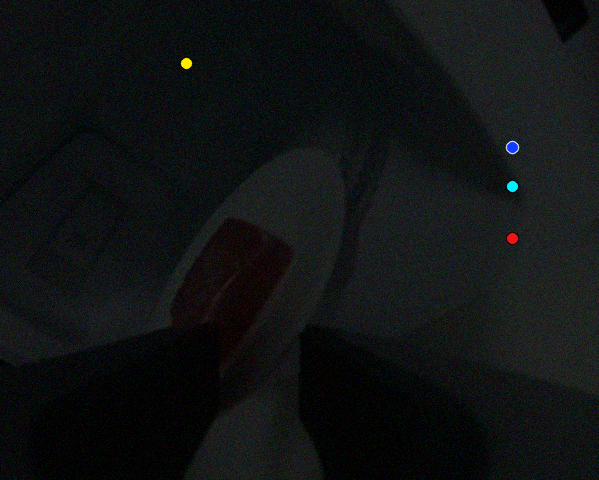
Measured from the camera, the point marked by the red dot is 0.090 metres away.
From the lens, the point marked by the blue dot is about 0.067 metres away.
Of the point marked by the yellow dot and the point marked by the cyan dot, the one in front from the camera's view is the point marked by the cyan dot.
